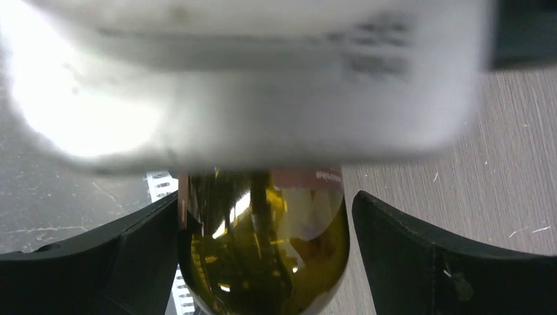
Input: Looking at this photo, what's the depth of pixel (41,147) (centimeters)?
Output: I'd estimate 33.8 cm.
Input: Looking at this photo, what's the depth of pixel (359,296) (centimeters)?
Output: I'd estimate 30.8 cm.
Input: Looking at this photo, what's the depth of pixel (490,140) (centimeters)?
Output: I'd estimate 28.5 cm.
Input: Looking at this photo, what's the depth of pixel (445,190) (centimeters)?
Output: I'd estimate 29.3 cm.
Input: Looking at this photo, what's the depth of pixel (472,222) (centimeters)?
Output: I'd estimate 29.1 cm.
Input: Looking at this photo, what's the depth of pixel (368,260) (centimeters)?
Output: I'd estimate 12.3 cm.
